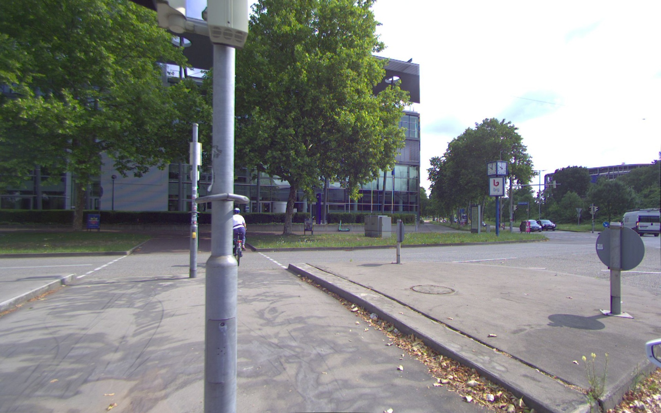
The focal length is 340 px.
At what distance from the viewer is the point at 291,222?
31.2 meters

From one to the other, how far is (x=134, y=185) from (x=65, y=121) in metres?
23.2

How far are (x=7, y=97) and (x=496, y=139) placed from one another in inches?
1874

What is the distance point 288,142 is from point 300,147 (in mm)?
802

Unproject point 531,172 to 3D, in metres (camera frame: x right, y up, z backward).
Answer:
(28.11, 4.95, -47.93)

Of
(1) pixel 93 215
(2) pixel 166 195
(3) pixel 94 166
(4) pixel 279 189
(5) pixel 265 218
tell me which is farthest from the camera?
(4) pixel 279 189

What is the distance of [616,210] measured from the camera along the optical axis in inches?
2598

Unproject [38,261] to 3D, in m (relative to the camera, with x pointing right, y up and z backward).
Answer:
(-10.19, -1.73, -11.73)

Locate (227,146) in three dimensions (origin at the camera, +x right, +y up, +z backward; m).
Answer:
(-5.74, 3.27, -18.38)

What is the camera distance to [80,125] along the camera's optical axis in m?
15.4

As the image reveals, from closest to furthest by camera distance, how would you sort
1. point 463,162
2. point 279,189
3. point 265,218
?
point 265,218 → point 279,189 → point 463,162

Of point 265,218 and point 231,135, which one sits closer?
point 265,218

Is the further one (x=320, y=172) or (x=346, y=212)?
(x=346, y=212)

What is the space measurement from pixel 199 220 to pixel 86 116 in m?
14.1

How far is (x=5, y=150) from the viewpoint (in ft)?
55.0

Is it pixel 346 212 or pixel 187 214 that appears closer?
pixel 187 214

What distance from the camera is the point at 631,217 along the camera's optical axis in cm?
3611

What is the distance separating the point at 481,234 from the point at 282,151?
14.2 m

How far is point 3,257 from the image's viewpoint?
12.3m

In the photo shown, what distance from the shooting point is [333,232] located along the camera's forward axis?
27863mm

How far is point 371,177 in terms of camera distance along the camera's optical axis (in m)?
20.9

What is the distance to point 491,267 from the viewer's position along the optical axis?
9230 mm

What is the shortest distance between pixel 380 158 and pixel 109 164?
14410 mm
